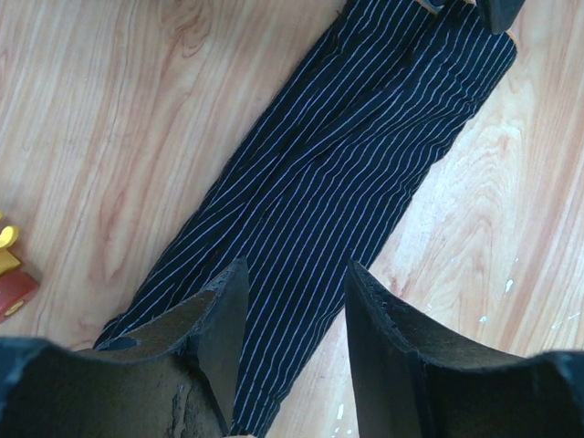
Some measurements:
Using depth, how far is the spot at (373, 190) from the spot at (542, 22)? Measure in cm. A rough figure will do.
Around 15 cm
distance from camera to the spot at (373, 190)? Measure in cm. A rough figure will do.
Around 21 cm
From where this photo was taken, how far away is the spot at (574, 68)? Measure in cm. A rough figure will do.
Around 24 cm
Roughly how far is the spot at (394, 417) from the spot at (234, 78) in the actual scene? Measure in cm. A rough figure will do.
Around 19 cm
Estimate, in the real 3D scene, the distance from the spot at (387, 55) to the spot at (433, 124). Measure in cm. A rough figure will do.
Around 4 cm
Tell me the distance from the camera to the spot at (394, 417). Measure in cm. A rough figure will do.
Around 7 cm
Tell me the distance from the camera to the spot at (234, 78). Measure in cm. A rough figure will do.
Around 22 cm
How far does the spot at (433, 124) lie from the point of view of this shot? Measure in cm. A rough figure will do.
Around 20 cm
